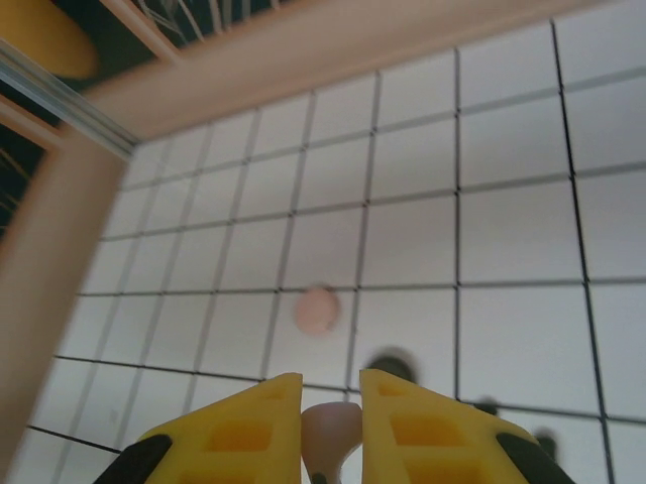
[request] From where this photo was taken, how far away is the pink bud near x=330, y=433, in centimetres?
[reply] 9.3 cm
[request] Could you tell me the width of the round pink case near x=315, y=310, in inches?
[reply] 1.9 in
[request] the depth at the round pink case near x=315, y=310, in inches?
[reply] 15.8 in
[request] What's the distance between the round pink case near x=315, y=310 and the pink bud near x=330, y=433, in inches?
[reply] 12.2 in
